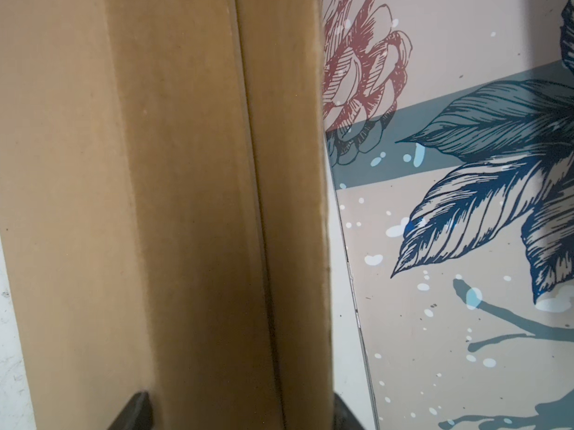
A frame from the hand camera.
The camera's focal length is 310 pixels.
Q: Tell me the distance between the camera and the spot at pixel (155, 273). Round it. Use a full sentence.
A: The camera depth at the spot at pixel (155, 273) is 0.08 metres.
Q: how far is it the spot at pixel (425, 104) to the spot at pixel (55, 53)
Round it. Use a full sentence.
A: Going straight from the spot at pixel (425, 104) to the spot at pixel (55, 53) covers 0.44 metres.
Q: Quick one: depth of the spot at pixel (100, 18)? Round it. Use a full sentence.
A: The camera depth at the spot at pixel (100, 18) is 0.08 metres.
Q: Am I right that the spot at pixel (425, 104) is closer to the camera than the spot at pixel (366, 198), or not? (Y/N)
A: Y
